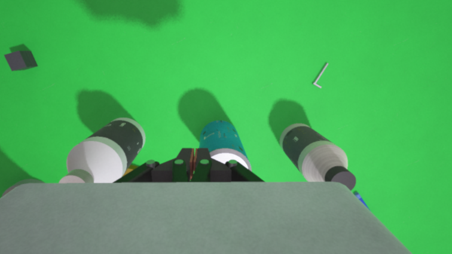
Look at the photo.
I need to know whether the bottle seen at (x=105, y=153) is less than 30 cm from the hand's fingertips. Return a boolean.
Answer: true
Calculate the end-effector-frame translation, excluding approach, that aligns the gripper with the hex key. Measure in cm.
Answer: Slide 18.5 cm to the right and 2.3 cm up.
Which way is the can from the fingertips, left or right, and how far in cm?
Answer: Around 2.6 cm to the right.
